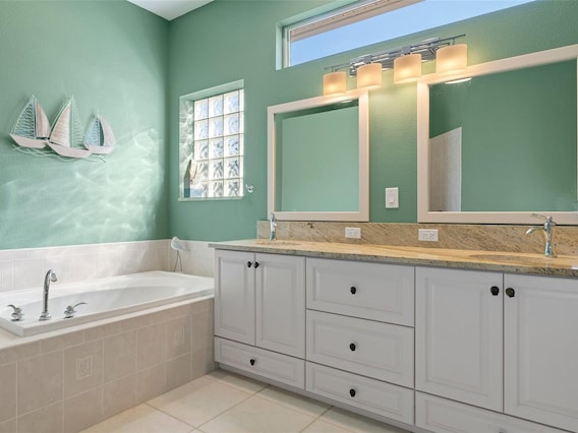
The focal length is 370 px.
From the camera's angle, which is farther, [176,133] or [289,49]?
[176,133]

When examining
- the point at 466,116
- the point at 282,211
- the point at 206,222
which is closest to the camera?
the point at 466,116

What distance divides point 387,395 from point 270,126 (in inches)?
80.4

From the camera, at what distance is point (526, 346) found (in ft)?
4.93

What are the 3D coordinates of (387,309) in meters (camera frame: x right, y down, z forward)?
(0.48, 0.46, 1.83)

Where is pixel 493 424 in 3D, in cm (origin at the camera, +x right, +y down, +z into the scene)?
(86, 87, 157)

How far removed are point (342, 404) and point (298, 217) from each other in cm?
128

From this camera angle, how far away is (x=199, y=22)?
3.44 m

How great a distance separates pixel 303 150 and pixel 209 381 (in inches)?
68.5

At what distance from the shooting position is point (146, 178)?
349 centimetres

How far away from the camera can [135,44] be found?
3383 millimetres

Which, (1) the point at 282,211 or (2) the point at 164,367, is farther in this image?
(1) the point at 282,211

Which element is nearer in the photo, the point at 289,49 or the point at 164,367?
the point at 164,367

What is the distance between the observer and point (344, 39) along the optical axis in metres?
2.67

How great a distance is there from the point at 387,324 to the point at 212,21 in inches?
118

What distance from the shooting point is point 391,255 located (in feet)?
5.98

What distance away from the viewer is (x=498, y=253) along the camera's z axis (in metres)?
1.97

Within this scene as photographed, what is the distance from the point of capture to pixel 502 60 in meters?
2.06

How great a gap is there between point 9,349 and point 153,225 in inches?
79.6

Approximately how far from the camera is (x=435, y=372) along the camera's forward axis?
1.70 m

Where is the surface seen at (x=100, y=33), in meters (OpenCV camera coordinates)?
(-1.58, -1.54, 3.10)

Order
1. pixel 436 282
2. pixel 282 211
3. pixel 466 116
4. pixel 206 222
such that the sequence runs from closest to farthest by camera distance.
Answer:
pixel 436 282
pixel 466 116
pixel 282 211
pixel 206 222

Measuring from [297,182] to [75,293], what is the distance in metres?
1.82
